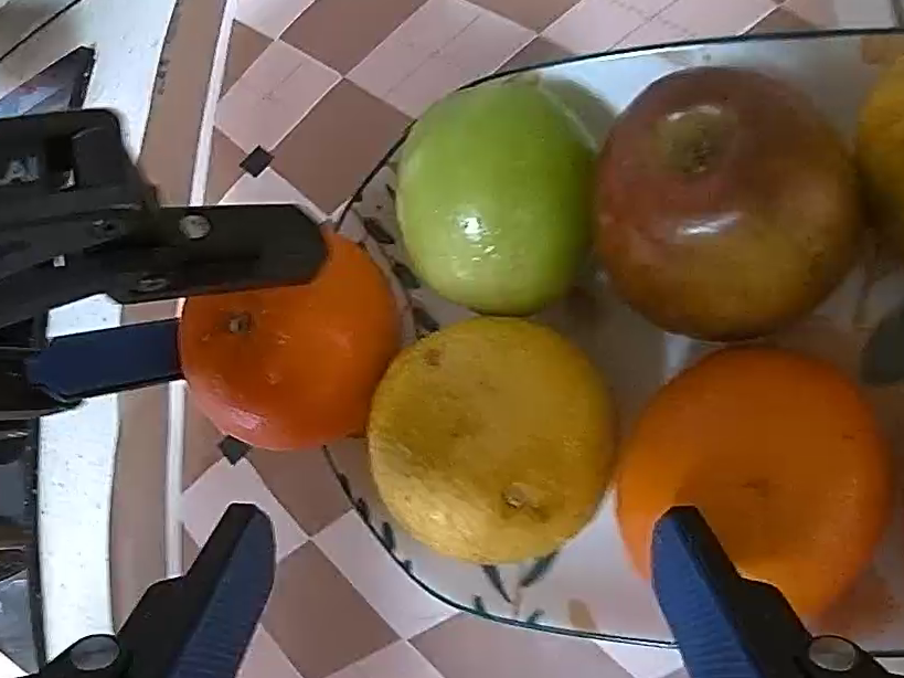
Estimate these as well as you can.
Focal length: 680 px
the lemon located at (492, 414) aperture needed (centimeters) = 5.5
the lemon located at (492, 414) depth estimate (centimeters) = 14.1
